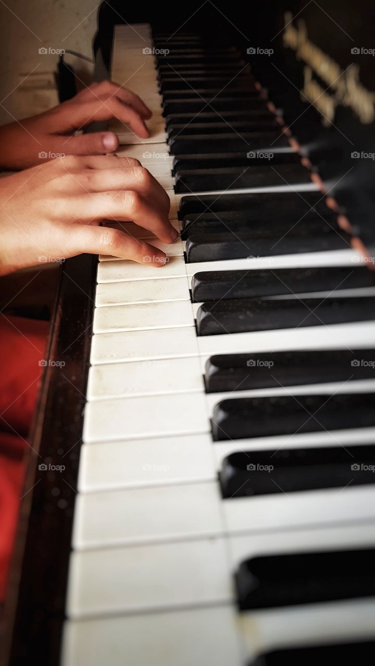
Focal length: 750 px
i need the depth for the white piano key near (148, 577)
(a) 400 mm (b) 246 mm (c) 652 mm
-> (b)
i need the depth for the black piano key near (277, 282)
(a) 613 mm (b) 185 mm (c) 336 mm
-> (c)
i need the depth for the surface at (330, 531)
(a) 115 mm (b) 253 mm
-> (b)
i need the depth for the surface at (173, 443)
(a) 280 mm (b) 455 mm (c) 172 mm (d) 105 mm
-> (a)
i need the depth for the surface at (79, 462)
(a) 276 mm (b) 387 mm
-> (a)
